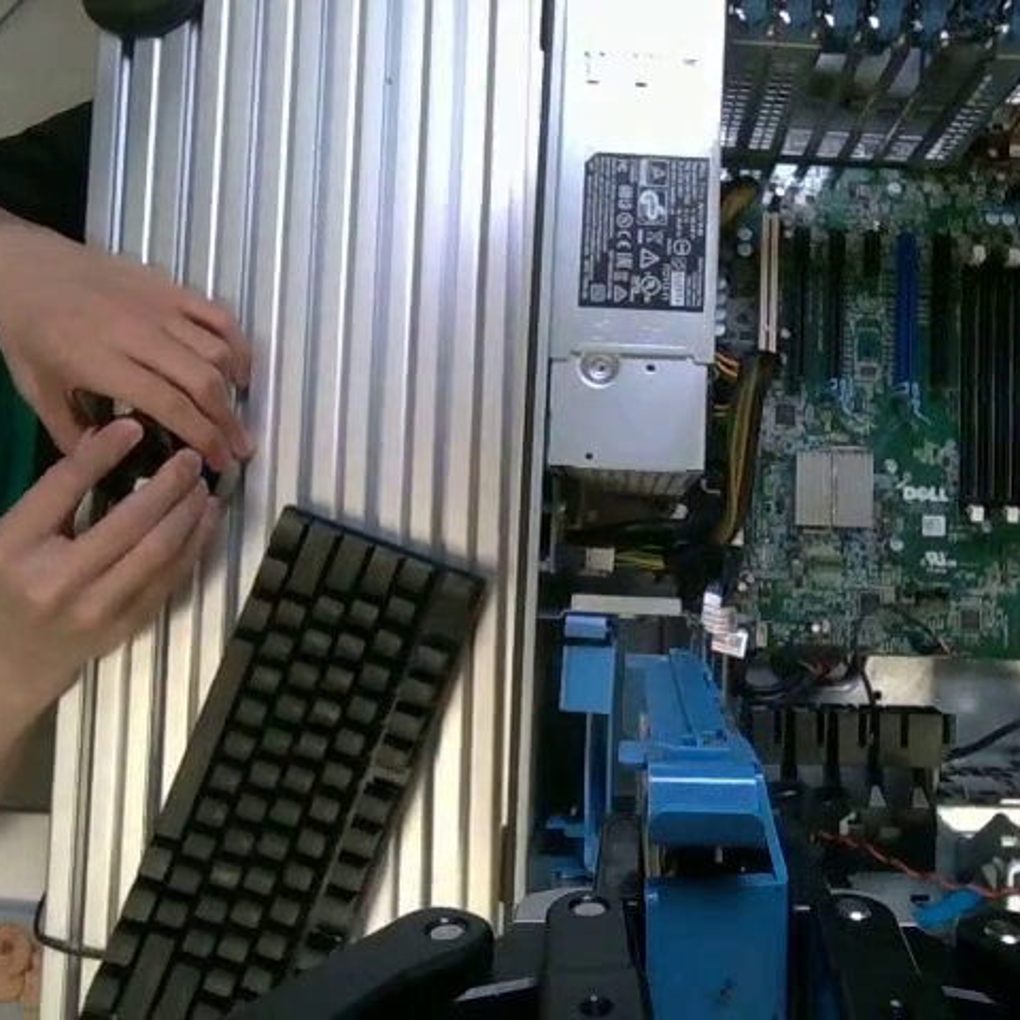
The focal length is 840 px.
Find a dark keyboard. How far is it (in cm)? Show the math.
Location: (353, 627)
Endpoints: (184, 758), (385, 838)
Apparent span = sqrt((385 - 184)^2 + (838 - 758)^2) = 216 px
True span: about 11.9 cm
Distance from the camera = focal length * true span / apparent span = 840 * 11.9 / 216 = 46.3 cm
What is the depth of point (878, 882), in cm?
38.9
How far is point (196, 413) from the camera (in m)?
0.457
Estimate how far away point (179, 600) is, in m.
0.492
